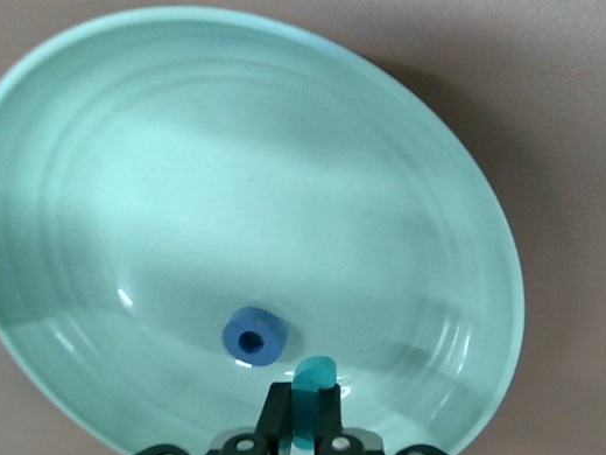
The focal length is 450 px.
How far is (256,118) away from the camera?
0.487 feet

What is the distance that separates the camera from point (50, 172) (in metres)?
0.17

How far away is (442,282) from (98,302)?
0.466ft

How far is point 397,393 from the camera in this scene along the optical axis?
180 millimetres

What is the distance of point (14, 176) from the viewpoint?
6.52 inches

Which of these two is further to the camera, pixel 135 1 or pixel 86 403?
pixel 86 403

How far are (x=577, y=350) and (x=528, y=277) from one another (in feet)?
0.13

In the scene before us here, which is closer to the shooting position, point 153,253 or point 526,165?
point 526,165

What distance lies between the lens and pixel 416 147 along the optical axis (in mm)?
132

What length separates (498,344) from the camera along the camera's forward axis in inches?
5.68

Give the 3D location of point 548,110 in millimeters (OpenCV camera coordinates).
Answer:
(73, -35, 131)

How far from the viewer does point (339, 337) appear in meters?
0.18

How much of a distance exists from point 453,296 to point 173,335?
0.12 metres

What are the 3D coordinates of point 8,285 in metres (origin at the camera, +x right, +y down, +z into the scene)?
(-0.115, 0.023, 0.183)

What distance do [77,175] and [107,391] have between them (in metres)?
0.10

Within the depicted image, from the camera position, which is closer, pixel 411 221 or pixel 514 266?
pixel 514 266

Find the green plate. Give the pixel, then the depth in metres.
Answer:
[96,163], 0.168 metres

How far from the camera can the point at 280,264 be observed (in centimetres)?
17.1
